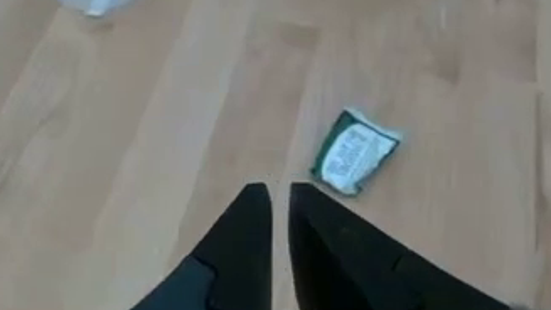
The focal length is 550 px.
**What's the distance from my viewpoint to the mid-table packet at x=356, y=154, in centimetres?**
The depth is 32.6cm.

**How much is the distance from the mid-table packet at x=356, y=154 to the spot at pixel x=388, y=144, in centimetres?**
roughly 2.0cm

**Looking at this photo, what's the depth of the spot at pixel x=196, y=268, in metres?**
Roughly 0.071m from the viewpoint.

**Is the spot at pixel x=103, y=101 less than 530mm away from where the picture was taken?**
Yes

